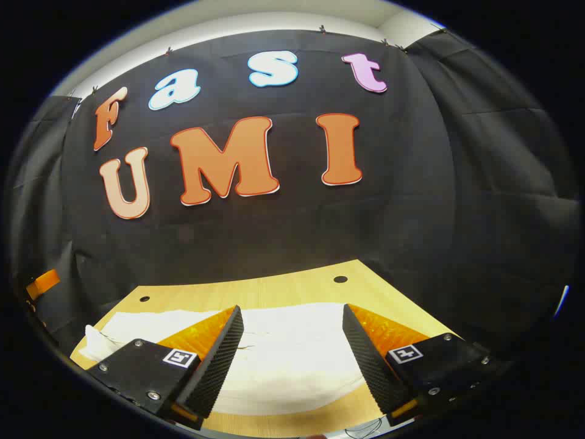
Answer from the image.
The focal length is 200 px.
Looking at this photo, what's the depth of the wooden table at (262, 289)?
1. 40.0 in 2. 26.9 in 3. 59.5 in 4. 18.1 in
2.
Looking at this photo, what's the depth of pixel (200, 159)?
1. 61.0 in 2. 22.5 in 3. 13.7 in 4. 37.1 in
2.
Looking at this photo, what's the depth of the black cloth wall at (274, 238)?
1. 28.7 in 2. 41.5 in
1.
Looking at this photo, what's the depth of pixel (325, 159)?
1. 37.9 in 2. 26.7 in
2.
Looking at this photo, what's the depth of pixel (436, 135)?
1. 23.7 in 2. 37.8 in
1.
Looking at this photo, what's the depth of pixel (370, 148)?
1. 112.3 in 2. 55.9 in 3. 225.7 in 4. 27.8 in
4.
